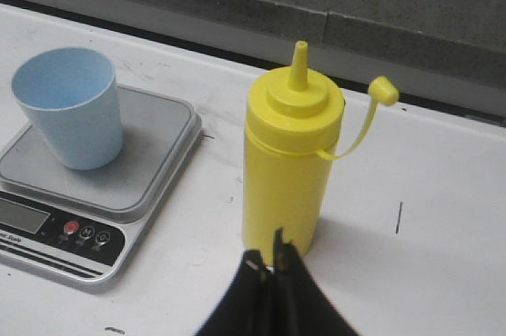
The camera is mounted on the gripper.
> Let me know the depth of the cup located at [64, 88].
0.367 meters.
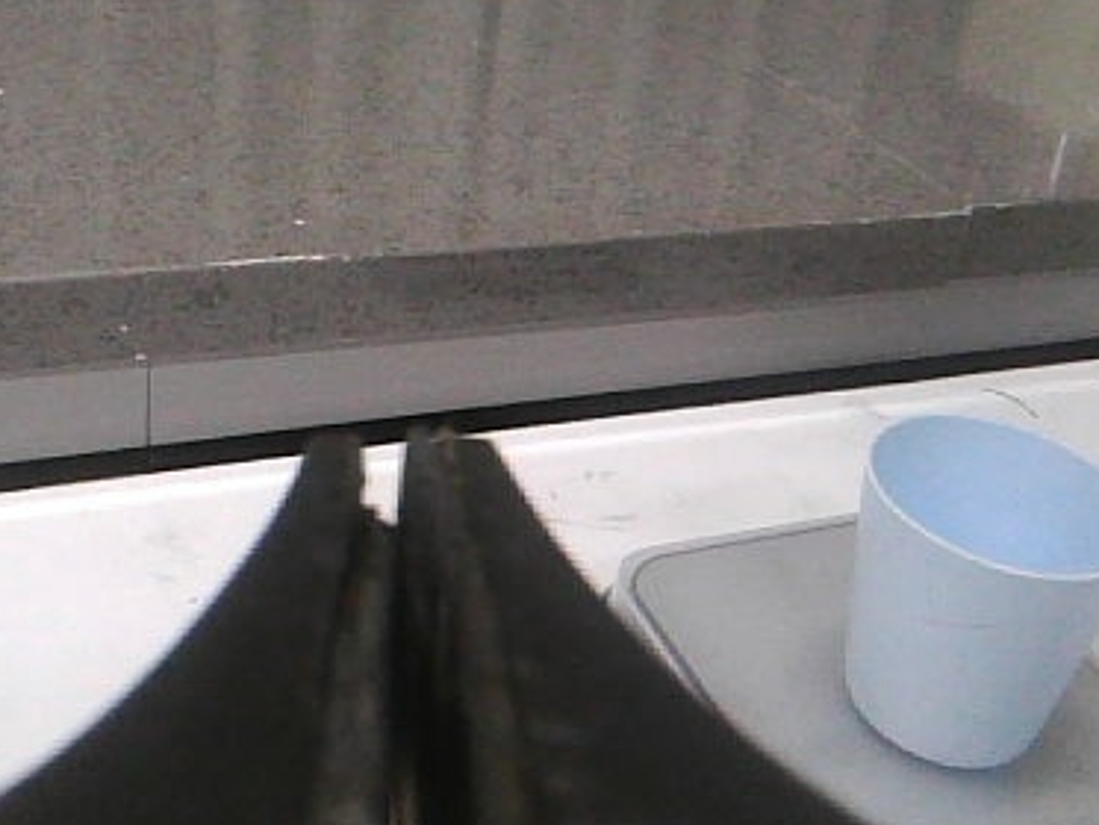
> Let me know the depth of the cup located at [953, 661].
0.406 meters.
